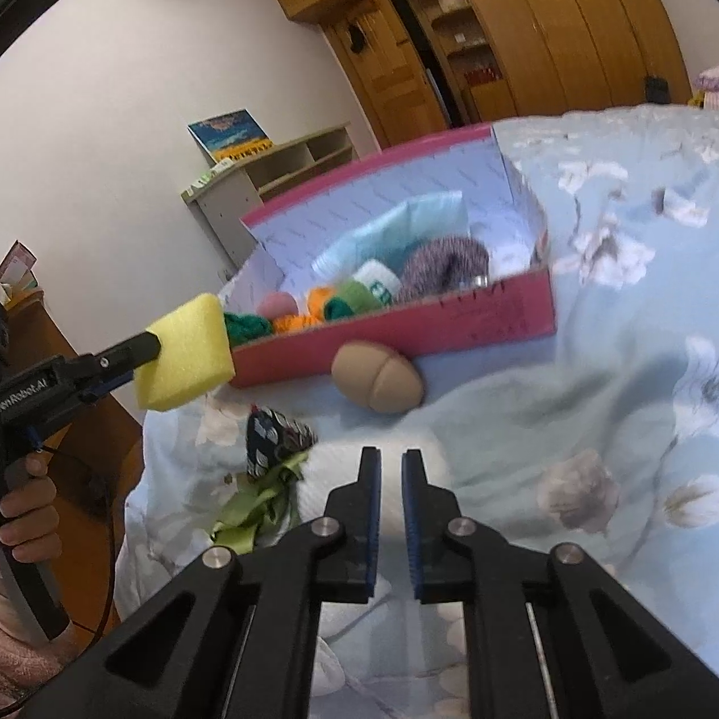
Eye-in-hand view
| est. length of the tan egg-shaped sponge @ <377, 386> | 5.8 cm |
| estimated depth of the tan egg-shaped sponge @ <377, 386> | 19.8 cm |
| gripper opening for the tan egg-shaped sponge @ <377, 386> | 3.8 cm |
